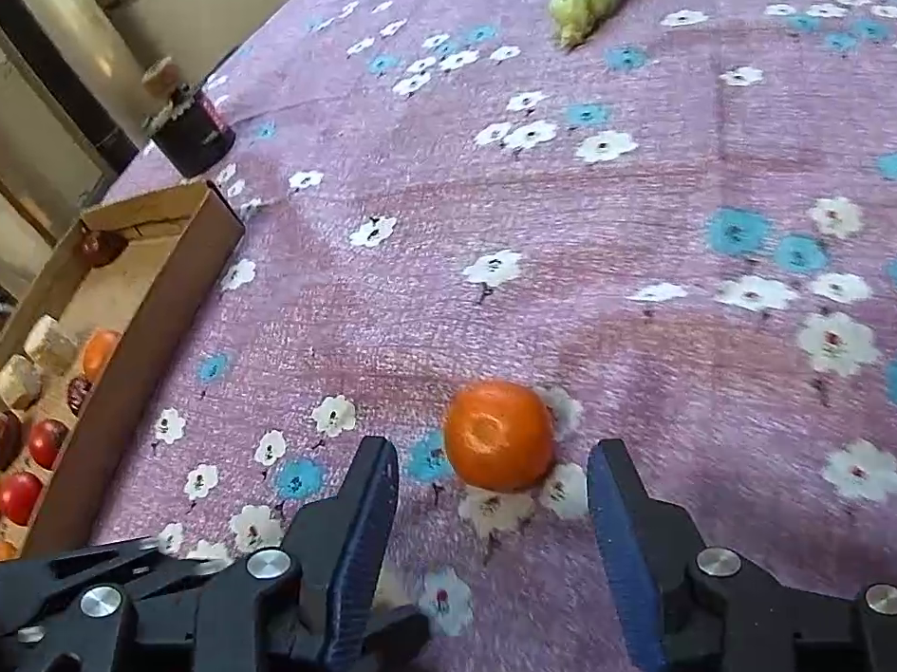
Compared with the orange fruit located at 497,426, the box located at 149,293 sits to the left in the photo.
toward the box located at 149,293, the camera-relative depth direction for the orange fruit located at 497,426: farther
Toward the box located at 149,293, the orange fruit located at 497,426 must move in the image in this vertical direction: up.
